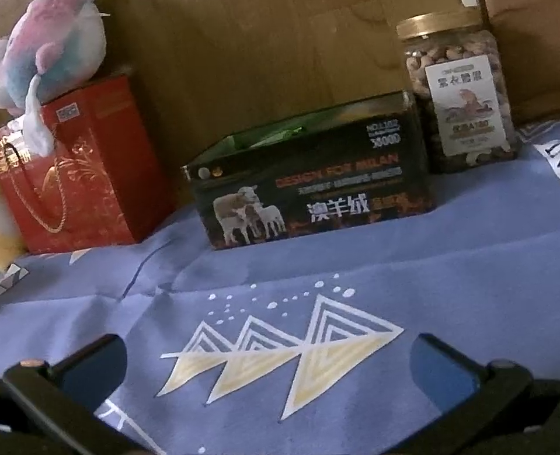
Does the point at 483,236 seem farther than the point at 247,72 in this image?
No

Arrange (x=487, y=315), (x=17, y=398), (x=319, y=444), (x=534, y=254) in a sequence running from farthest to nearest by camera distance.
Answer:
(x=534, y=254) → (x=487, y=315) → (x=319, y=444) → (x=17, y=398)

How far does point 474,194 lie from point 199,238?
0.262m

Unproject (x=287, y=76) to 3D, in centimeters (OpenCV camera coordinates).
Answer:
(0.9, -17.8, 49.3)

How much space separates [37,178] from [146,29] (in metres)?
0.235

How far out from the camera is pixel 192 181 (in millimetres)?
371

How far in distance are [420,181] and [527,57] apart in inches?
9.29

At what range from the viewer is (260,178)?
35.4 centimetres

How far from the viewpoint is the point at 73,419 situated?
6.6 cm

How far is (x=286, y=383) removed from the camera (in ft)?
0.691

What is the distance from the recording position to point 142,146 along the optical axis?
524mm

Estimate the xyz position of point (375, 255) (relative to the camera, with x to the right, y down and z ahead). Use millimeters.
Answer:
(65, 19, 292)

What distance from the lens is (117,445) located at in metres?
0.061

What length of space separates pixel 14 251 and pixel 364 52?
55.5 centimetres

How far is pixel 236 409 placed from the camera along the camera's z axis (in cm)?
20.4

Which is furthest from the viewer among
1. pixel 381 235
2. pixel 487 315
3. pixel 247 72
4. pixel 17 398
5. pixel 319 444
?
pixel 247 72

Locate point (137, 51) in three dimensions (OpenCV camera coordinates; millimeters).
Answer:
(-185, -231, 515)

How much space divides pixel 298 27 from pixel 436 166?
0.222 metres

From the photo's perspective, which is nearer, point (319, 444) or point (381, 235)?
point (319, 444)

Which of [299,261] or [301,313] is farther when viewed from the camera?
[299,261]

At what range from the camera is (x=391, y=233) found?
1.035 ft

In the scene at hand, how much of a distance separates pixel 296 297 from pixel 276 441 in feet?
0.364

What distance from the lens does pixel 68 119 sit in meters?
0.440
